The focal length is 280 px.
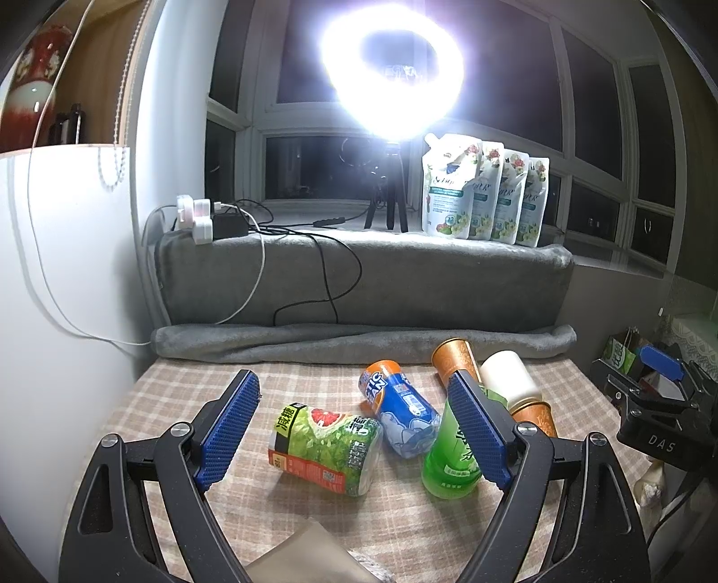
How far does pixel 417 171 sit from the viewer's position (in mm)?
1071

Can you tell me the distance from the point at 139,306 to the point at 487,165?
2.544 feet

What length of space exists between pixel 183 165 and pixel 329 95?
0.754 meters

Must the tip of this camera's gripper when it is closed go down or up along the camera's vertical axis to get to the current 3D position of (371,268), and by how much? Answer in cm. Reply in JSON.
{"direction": "up", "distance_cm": 8.2}

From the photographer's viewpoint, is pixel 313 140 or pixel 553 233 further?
pixel 553 233

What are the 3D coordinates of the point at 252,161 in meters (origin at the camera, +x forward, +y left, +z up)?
(1.013, 0.430, 0.582)

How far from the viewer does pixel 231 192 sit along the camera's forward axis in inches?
39.54

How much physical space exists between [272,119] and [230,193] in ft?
1.197

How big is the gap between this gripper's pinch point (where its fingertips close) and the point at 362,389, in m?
0.241

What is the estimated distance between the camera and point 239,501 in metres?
0.211

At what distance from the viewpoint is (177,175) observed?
19.88 inches

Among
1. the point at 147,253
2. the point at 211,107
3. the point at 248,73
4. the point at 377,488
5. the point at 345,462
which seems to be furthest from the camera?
the point at 248,73

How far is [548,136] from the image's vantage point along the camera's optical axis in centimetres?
101.4

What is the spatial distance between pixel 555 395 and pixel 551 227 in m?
1.256

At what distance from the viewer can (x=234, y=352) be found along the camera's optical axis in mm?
428

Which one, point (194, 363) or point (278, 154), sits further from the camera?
point (278, 154)

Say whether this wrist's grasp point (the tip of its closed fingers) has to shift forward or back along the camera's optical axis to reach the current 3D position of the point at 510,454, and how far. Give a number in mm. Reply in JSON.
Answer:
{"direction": "back", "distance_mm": 67}

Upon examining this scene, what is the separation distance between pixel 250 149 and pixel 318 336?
3.103 ft

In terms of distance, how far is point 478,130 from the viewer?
100.9 centimetres

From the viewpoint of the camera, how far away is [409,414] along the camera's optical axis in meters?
0.276

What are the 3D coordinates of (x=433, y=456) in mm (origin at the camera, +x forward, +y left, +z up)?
(232, -78, -156)

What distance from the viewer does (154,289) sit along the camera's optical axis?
428 millimetres

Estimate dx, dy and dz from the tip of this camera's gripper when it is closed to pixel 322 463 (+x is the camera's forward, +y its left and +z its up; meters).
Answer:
(0.082, 0.027, -0.111)

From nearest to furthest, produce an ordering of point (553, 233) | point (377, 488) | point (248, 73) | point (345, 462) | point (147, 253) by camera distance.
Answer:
1. point (345, 462)
2. point (377, 488)
3. point (147, 253)
4. point (248, 73)
5. point (553, 233)

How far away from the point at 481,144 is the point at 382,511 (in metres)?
0.634

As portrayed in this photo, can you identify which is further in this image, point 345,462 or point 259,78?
point 259,78

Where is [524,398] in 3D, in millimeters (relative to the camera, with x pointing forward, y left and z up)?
(288, -219, -128)
